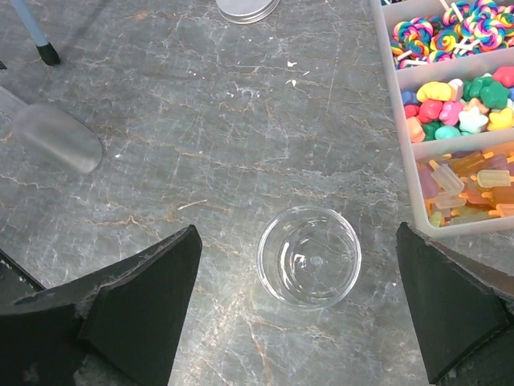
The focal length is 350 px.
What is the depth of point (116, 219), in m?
0.380
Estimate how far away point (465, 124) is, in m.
0.299
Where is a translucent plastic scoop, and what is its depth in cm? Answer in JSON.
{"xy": [55, 138], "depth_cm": 42.7}
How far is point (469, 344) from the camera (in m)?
0.086
